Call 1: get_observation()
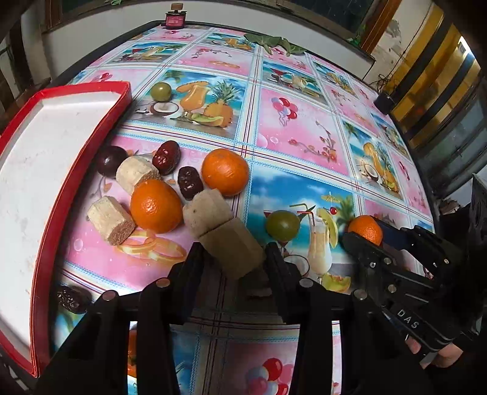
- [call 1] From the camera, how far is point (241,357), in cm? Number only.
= 9.6
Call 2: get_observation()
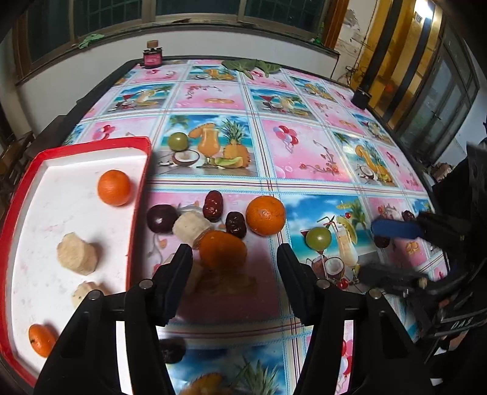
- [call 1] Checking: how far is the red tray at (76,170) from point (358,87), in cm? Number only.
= 68.2
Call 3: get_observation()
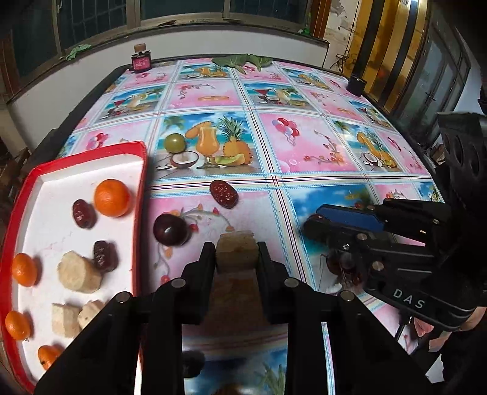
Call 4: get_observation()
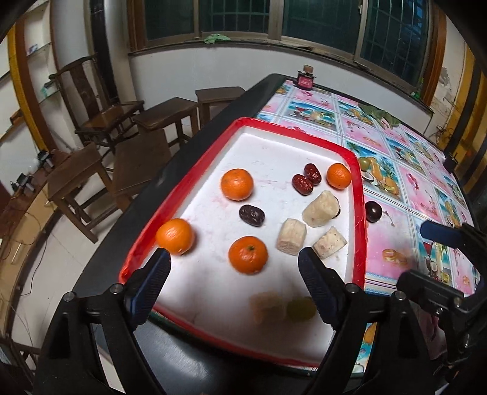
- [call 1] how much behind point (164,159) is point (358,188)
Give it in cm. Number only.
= 6.0
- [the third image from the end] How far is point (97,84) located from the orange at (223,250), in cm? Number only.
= 56.7
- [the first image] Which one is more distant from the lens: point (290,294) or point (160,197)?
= point (160,197)
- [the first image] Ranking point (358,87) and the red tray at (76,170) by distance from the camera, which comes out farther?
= point (358,87)
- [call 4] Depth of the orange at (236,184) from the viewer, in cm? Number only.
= 19.8
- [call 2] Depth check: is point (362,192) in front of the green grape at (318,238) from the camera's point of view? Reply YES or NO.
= NO
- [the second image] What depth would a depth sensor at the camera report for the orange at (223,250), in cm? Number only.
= 13.2
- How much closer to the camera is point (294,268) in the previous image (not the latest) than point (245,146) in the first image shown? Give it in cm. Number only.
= 3.4
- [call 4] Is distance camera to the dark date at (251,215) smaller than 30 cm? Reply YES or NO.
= YES
